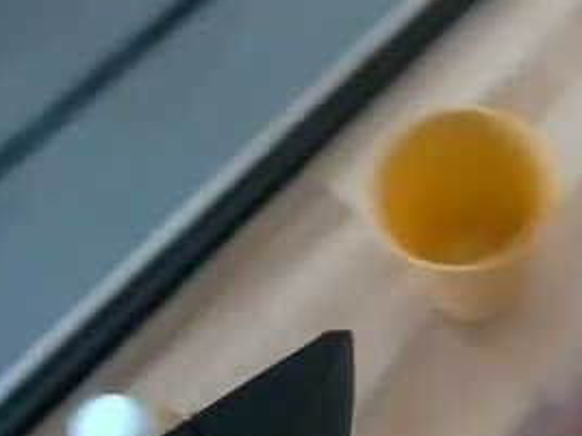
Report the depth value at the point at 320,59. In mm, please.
Around 1624 millimeters
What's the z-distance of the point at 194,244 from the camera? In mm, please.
Around 434 millimeters
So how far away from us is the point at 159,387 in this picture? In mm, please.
Around 417 millimeters
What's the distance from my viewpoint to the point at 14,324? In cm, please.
Around 152.8 centimeters
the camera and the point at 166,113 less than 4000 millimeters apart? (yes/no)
Yes
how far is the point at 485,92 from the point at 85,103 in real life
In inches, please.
Around 57.1 inches
